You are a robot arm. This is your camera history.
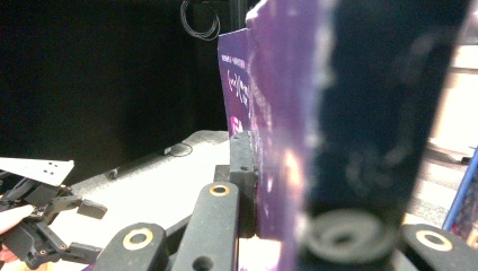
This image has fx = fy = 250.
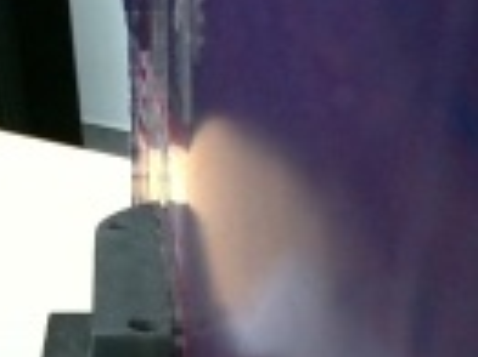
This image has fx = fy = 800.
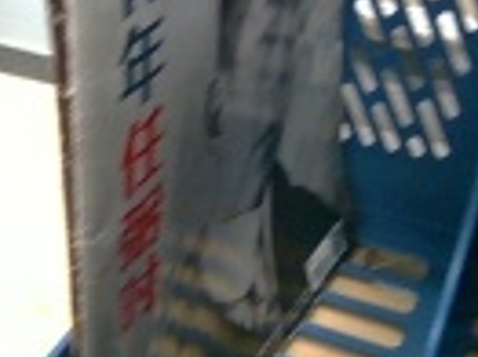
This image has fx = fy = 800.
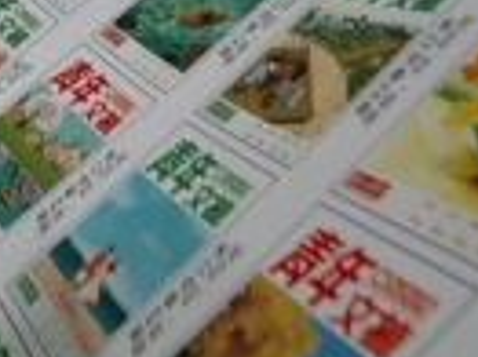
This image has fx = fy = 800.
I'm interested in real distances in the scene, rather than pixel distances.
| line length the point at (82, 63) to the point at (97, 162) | 0.02 metres. |
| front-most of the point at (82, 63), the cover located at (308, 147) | The cover located at (308, 147). |
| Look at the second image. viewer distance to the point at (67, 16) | 1.74 metres. |
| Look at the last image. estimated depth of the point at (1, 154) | 0.12 metres. |
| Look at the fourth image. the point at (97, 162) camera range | 0.12 metres. |
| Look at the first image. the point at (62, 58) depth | 1.08 metres. |
